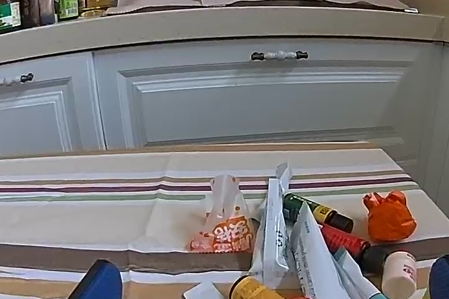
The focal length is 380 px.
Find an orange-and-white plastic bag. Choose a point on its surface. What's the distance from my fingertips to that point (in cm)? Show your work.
Where the fingertips would meet: pixel (273, 256), depth ≈ 13.1 cm
Orange-and-white plastic bag: pixel (225, 232), depth ≈ 32.0 cm
Ahead = object depth − fingertip depth = 32.0 − 13.1 = 18.9 cm
Right of the fingertips ≈ -4.1 cm
Down from the fingertips ≈ 2.9 cm
Total distance = √(ahead² + right² + down²) = √(18.9² + (-4.1)² + 2.9²) = 19.6 cm
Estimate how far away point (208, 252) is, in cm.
31.0
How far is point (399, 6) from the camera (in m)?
0.844
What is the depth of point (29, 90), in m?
0.688
